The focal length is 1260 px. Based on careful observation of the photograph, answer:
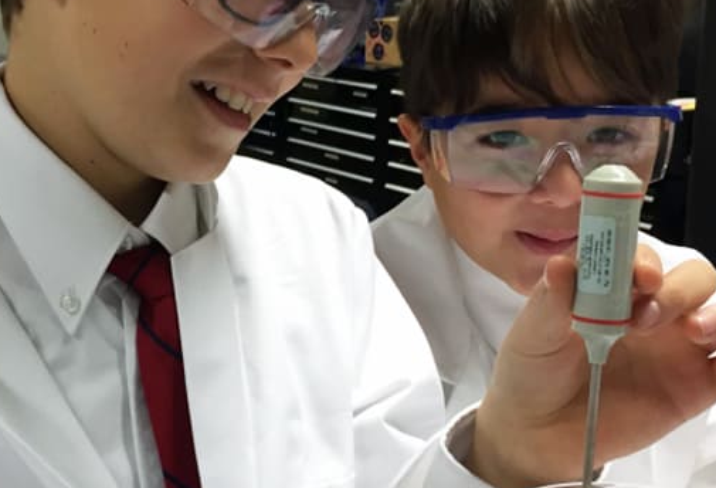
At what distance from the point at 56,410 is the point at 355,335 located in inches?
12.4

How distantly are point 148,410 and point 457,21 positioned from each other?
0.57 m

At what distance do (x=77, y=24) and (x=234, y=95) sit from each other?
12 cm

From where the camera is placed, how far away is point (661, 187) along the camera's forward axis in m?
2.93

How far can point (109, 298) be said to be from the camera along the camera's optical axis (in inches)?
37.9

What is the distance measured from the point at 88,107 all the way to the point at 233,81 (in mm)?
109

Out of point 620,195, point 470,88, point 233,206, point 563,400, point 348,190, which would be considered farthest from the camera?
point 348,190

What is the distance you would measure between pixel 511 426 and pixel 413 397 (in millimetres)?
265

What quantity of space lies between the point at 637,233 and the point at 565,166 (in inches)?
24.2

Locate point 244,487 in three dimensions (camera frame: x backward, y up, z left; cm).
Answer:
(-94, -18, 8)

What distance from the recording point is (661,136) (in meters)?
1.35

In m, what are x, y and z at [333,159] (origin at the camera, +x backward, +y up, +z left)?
(-3.95, 0.26, 0.08)

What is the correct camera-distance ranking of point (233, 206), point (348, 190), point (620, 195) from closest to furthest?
point (620, 195), point (233, 206), point (348, 190)

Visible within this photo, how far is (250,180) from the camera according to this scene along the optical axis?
3.72ft

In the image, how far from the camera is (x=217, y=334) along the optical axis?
0.98 metres

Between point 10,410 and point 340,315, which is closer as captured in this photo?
point 10,410

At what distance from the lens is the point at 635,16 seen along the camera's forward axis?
1.34 metres

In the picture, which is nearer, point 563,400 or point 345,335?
point 563,400

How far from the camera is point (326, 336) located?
1.08 meters

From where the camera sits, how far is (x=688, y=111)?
264 centimetres

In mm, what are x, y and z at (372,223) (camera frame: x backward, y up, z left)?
(-1537, 24, -15)

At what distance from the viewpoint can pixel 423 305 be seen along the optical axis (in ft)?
4.55
